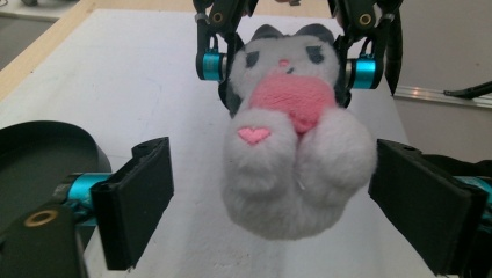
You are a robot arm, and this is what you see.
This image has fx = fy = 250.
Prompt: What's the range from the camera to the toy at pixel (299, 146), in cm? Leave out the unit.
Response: 7.3

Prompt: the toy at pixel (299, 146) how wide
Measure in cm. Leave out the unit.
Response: 4.0

